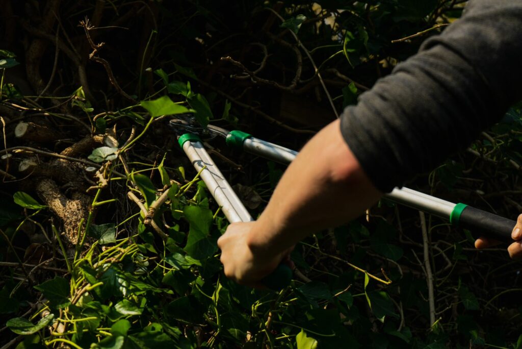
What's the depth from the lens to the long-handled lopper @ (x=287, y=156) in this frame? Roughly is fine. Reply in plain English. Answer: From where the picture was taken, the long-handled lopper @ (x=287, y=156) is about 137 centimetres away.
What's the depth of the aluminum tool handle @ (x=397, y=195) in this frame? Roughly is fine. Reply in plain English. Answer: From where the picture was taken, the aluminum tool handle @ (x=397, y=195) is about 134 centimetres away.
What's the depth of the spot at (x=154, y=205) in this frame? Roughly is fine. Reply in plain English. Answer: From where the picture was taken, the spot at (x=154, y=205) is about 135 centimetres away.
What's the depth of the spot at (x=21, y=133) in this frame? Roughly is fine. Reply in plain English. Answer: From where the picture was taken, the spot at (x=21, y=133) is about 151 centimetres away.
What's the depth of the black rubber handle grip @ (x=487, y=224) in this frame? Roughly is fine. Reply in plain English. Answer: From where the picture was taken, the black rubber handle grip @ (x=487, y=224) is about 128 centimetres away.
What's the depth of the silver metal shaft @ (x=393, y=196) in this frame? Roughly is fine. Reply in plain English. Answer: From where the picture was taken, the silver metal shaft @ (x=393, y=196) is about 134 centimetres away.
